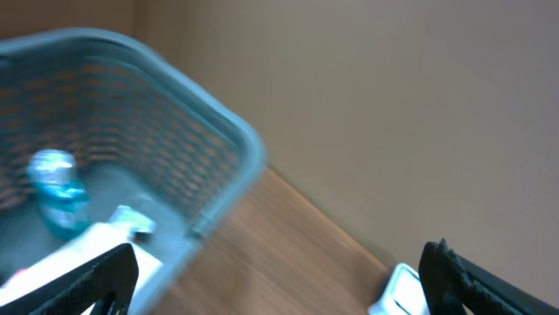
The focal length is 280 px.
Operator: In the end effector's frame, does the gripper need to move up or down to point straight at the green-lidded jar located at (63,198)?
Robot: down
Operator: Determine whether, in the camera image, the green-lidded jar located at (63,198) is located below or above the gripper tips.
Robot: above
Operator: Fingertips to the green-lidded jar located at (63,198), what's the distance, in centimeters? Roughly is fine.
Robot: about 37 centimeters
